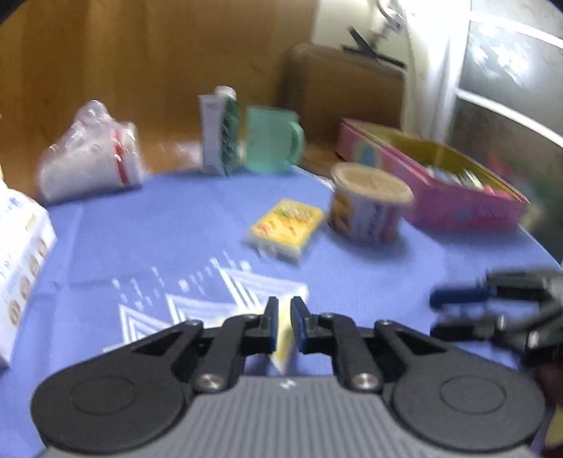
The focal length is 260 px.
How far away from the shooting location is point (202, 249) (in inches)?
8.52

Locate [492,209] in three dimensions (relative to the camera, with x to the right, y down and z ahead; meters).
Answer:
(0.303, -0.042, 0.299)

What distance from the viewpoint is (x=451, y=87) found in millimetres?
560

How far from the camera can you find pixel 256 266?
0.673 ft

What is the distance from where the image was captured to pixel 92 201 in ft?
0.858

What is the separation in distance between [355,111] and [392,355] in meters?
0.544

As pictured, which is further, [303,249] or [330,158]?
[330,158]

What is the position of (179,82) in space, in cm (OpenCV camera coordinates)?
(-17.9, -25.2, 34.1)

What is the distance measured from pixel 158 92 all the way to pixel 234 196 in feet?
0.767

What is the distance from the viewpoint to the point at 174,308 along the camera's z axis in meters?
0.159

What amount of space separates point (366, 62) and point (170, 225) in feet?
1.693

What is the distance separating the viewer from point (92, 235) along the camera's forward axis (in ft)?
0.687

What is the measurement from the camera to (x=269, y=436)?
4.2 cm

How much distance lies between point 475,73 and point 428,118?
221 millimetres

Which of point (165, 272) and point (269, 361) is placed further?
point (165, 272)

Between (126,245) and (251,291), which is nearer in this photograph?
(251,291)

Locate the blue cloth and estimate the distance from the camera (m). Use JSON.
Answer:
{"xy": [176, 229], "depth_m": 0.237}

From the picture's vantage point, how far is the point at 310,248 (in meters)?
0.235
